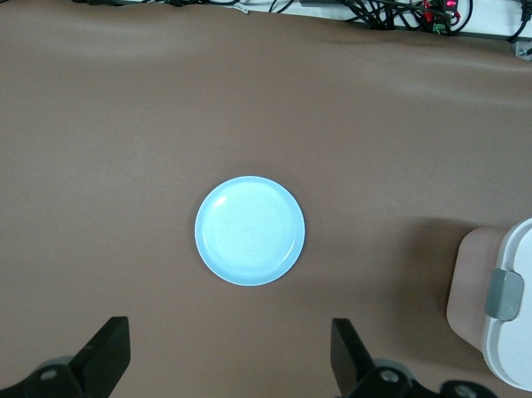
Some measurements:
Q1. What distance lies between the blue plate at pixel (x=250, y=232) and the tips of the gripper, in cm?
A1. 43.0 centimetres

